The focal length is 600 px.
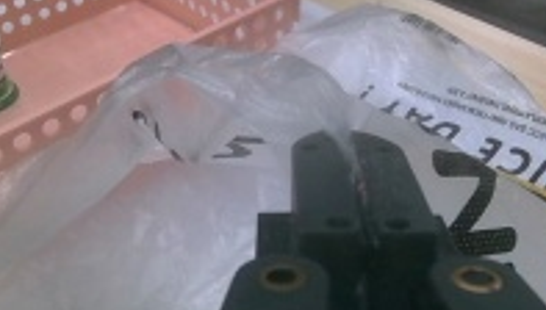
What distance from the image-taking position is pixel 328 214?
0.085m

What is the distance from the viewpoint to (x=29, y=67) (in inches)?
17.95

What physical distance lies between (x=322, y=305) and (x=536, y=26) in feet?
5.972

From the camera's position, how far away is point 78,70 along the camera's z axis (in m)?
0.448

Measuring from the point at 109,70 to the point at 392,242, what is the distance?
39.8cm

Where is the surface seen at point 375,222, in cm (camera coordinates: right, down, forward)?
(1.4, 0.9, 8.2)

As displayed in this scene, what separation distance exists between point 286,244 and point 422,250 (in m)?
0.021

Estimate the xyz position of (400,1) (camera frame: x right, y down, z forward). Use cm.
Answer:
(11.2, -13.5, 52.3)

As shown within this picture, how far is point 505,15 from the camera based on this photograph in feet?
5.694

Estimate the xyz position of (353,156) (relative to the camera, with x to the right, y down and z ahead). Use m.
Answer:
(0.014, 0.000, 0.107)

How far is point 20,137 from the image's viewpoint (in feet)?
0.936

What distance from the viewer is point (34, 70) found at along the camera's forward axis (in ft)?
1.482

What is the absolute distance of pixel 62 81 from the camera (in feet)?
1.443

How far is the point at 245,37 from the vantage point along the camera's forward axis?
0.353 metres

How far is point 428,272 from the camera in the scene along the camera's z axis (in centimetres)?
7.1
